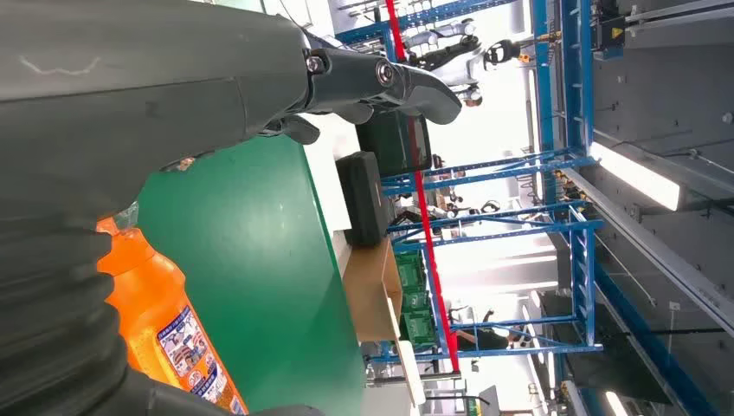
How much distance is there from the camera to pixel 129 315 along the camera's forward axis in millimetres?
303

